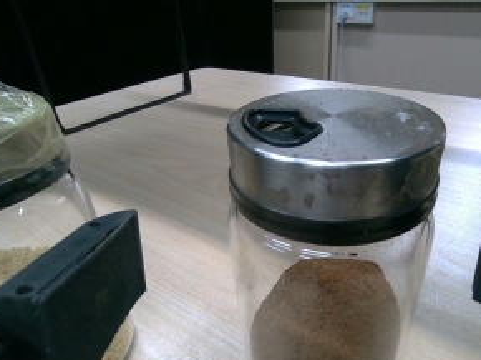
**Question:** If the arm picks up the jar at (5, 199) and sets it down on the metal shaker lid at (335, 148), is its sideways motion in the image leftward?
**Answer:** No

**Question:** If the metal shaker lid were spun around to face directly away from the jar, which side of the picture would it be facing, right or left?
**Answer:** Right

